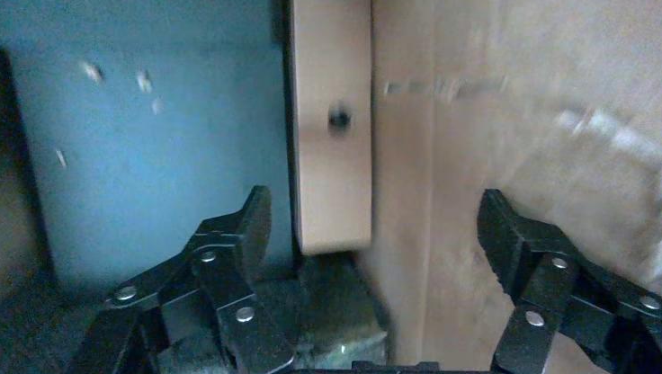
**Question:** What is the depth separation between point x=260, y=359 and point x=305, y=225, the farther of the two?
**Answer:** 0.188 m.

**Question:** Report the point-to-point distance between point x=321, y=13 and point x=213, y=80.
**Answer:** 0.082 m.

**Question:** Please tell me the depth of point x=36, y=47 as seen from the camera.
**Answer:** 0.236 m.

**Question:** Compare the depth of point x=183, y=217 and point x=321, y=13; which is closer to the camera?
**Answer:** Point x=321, y=13.

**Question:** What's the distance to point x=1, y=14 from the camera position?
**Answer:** 0.220 m.

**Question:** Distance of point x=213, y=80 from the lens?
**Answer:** 0.257 m.

